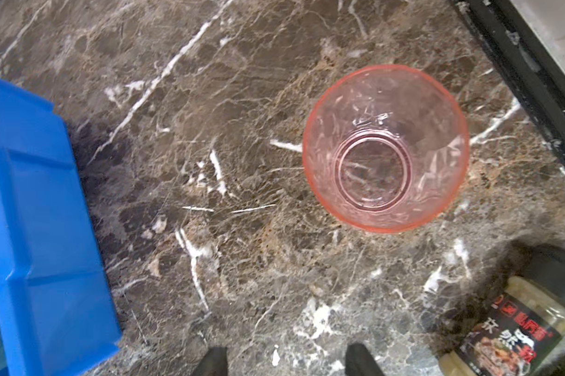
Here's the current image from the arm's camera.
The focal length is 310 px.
A horizontal line sweeps up the photo from the bottom edge. Which of the dark-lidded spice jar at pixel <517, 332> or the pink tumbler at pixel <385, 147> does it touch first? the dark-lidded spice jar
Wiping the photo from its left edge toward its right edge, which gets reached sooner, the dark-lidded spice jar at pixel <517, 332> or the pink tumbler at pixel <385, 147>? the pink tumbler
If you listed the objects in the order a Hebrew reader scans a line, which comes first, the dark-lidded spice jar at pixel <517, 332> or the pink tumbler at pixel <385, 147>? the dark-lidded spice jar
